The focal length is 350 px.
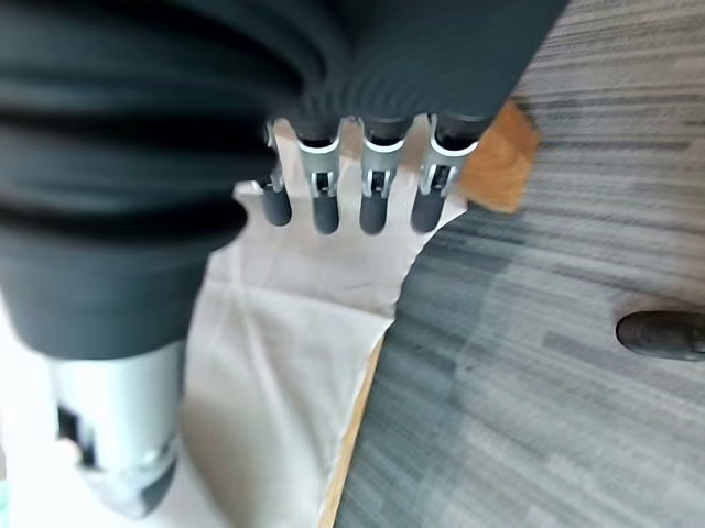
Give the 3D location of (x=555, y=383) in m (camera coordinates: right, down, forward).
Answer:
(0.346, 0.160, 0.549)

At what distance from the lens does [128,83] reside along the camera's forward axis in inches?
1.77

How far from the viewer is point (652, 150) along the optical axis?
485 millimetres

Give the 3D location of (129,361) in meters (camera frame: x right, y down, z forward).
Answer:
(-0.041, 0.016, 0.069)

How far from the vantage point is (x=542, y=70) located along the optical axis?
577 millimetres

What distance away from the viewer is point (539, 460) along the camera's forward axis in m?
0.556

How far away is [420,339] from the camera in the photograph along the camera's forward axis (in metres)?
0.695

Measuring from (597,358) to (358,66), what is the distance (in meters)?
0.615

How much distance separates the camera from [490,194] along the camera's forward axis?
544mm

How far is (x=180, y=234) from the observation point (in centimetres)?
6.0

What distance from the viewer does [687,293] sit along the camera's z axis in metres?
0.459

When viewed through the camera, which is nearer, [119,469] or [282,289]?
[119,469]

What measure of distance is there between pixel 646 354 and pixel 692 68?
398 mm

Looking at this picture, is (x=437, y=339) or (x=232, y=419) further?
(x=437, y=339)

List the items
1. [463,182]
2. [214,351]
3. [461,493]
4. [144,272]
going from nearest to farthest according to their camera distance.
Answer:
[144,272], [214,351], [463,182], [461,493]

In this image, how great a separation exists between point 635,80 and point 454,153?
23.73 inches

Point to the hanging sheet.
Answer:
(296, 330)

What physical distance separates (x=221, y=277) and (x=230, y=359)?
0.255ft
